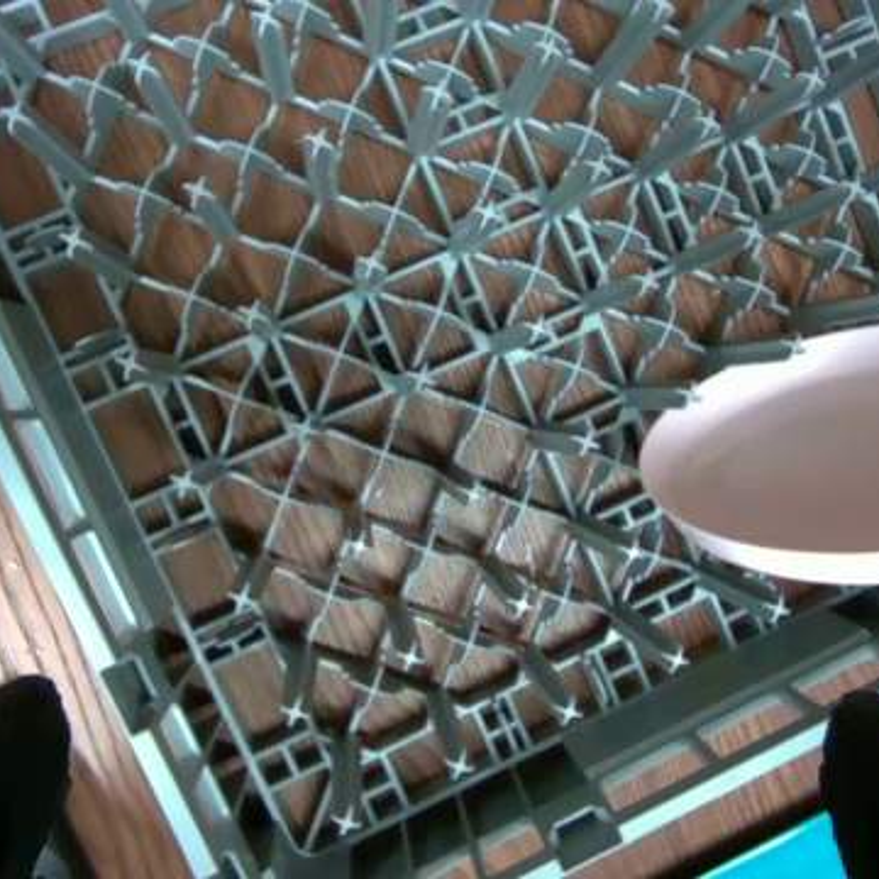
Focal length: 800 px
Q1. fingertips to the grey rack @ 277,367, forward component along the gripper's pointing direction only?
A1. 30.7 centimeters

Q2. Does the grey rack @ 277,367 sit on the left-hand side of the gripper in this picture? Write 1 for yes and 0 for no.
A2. 1

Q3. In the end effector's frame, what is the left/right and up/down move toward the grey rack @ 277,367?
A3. 8.7 centimeters left, 7.1 centimeters down

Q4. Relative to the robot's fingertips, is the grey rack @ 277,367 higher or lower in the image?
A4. higher

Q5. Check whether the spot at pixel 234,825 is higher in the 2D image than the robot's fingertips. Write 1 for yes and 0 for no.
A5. 0

